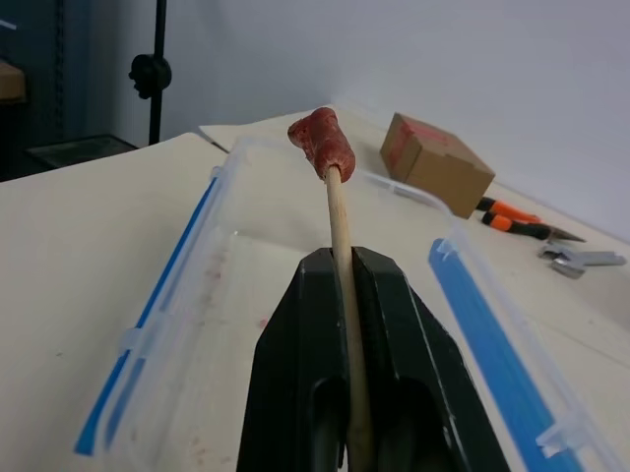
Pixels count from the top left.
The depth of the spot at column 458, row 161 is 16.2 in.
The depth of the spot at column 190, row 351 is 6.8 in.
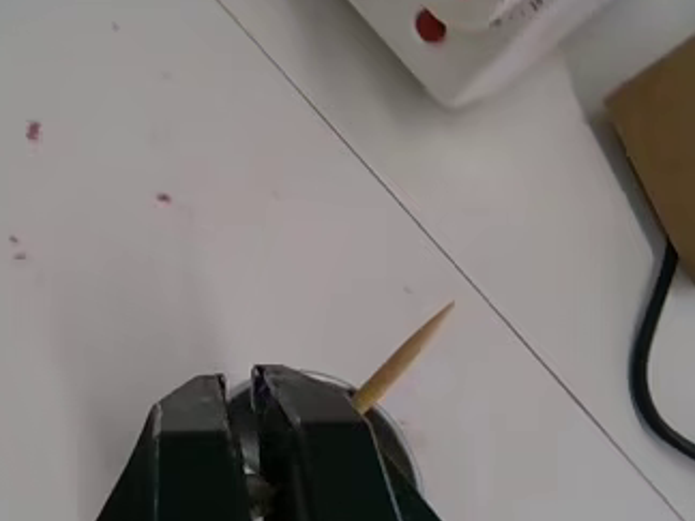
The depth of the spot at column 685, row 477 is 14.0 in.
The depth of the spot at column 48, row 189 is 11.7 in.
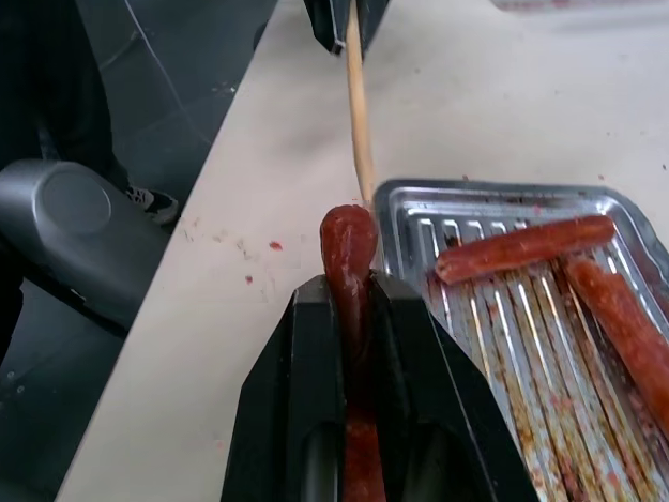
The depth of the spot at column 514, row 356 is 6.9 in.
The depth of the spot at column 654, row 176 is 9.5 in.
